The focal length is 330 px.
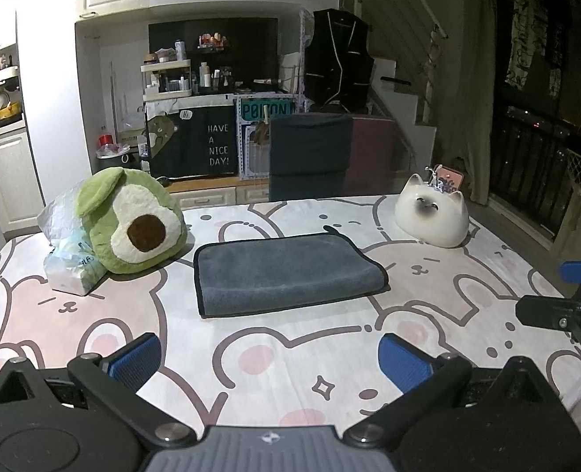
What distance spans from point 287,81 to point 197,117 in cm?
70.8

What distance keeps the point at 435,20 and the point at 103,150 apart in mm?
2654

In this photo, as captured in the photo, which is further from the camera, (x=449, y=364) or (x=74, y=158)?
(x=74, y=158)

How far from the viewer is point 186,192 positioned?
7.193 ft

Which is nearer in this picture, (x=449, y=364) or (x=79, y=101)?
(x=449, y=364)

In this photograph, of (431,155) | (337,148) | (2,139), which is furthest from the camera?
(431,155)

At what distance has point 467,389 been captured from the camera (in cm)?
8.4

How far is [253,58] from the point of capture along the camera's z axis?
2.237m

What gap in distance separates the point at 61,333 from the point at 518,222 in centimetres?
318.3

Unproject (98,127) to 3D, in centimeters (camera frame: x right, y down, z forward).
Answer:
(-136.4, -80.9, 199.4)

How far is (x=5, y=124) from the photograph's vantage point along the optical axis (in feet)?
5.077

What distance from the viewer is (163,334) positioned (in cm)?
41.9

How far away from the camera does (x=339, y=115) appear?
141.7 cm

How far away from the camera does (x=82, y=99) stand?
1699mm

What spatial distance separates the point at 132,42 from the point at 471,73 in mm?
2950

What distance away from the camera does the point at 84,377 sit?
0.072 meters

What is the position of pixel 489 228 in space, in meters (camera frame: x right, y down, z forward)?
(1.659, -0.087, 2.388)

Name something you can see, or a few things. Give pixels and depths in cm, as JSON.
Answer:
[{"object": "green avocado plush", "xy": [134, 223], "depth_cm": 50.6}, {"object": "white cat-shaped ornament", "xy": [432, 217], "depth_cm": 64.2}, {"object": "dark grey towel", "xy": [286, 272], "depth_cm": 54.2}, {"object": "dark chair", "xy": [308, 155], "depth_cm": 141.1}, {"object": "plastic bag", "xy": [68, 254], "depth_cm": 44.8}]
